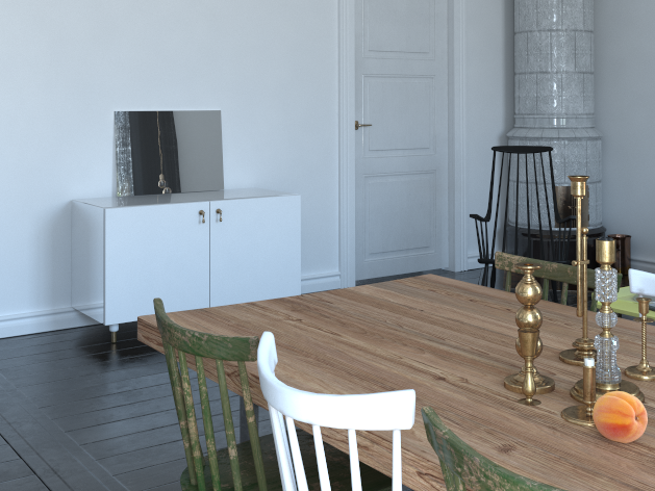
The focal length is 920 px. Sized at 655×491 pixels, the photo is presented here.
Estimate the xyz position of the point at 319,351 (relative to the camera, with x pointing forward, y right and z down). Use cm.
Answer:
(218, -2, 24)

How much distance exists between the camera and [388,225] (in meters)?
6.73

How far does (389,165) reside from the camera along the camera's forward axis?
667 cm

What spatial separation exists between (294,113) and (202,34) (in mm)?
839

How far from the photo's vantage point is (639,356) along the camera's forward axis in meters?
2.10

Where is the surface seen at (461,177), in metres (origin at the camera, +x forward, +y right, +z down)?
(6.96, 1.02, -0.51)

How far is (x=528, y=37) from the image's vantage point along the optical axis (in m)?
6.72

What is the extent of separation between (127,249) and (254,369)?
313 cm

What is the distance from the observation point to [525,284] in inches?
72.9

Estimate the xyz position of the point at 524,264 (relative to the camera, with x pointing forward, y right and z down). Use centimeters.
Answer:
(189, 40, 4)

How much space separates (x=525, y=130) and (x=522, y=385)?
5.20 m

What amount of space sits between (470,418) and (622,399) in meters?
0.28

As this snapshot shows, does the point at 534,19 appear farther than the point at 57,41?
Yes

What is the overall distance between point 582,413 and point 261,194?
308 inches

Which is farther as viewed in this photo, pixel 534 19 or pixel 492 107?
pixel 492 107

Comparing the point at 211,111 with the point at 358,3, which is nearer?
the point at 211,111

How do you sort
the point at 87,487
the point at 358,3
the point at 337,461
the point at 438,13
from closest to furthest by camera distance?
the point at 337,461
the point at 87,487
the point at 358,3
the point at 438,13

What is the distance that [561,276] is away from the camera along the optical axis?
2.68 metres

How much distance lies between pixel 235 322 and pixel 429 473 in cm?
103

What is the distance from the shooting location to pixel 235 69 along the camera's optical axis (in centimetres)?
583

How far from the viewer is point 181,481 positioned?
2.17 metres

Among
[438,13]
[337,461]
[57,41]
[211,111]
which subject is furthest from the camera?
[438,13]

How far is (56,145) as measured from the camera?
528 cm
